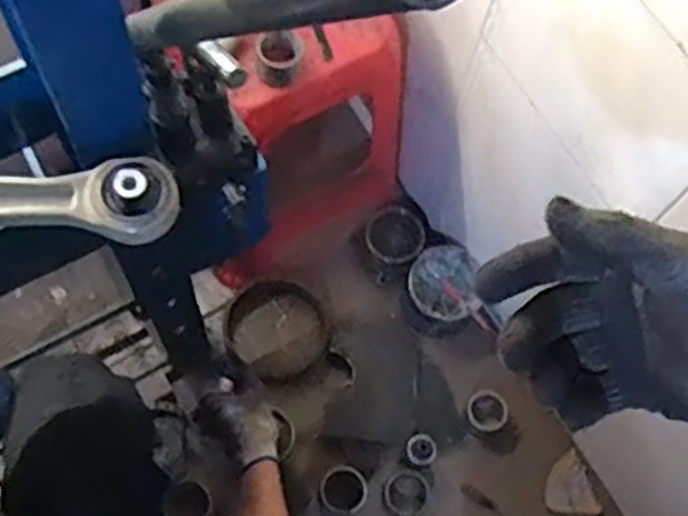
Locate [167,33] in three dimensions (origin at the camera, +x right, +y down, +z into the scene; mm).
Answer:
(-127, -160, 604)

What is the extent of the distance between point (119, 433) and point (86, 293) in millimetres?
385

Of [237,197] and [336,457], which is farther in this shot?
[336,457]

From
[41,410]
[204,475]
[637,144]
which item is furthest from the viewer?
[204,475]

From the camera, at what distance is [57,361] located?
40.43 inches

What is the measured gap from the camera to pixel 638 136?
0.854m

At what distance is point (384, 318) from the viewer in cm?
134.6

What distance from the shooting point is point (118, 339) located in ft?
4.260

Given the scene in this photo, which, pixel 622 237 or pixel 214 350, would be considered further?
pixel 214 350

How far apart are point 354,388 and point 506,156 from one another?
0.450m

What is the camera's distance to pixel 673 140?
0.815 metres

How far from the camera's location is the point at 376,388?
1327mm

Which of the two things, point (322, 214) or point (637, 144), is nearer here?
point (637, 144)

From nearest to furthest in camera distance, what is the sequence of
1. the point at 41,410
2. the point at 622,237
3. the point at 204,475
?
the point at 622,237 → the point at 41,410 → the point at 204,475

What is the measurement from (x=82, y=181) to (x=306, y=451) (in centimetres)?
73.1

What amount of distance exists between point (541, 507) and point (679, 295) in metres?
0.968

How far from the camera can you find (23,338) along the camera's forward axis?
4.401 ft

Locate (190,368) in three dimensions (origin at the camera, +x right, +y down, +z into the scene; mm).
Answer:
(-226, 162, 1212)

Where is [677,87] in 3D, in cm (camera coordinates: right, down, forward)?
(30.3, -15.4, 78.4)

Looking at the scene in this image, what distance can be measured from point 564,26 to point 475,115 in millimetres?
253

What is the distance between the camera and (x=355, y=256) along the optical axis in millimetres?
1359

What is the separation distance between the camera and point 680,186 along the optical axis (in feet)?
2.691

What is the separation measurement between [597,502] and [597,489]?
1.9 centimetres
